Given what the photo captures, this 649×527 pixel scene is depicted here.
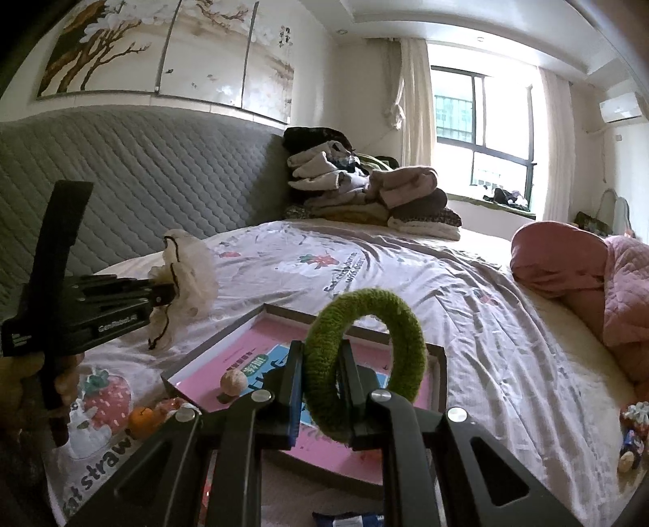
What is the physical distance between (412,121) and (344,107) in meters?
0.828

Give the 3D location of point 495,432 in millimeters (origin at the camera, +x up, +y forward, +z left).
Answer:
(-171, 196, -199)

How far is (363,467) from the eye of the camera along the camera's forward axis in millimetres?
182

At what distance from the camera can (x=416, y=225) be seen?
1130 mm

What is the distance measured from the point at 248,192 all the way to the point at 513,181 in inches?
132.58

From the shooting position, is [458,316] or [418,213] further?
[418,213]

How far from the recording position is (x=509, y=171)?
2.412 m

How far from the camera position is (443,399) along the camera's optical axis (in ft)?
0.772

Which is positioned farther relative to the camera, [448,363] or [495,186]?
[495,186]

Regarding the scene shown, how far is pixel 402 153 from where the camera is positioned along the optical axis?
2324 millimetres

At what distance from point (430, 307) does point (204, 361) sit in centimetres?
42.7

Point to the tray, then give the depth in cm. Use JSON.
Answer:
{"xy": [440, 357], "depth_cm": 31.2}

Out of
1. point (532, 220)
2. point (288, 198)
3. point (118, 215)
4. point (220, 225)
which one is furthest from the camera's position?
point (532, 220)

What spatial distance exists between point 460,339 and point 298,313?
0.936ft

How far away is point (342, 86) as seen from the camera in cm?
230.7

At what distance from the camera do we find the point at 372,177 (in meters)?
1.229

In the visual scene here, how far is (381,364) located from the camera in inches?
12.87

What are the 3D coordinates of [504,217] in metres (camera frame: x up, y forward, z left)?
(0.746, 2.166, -2.046)
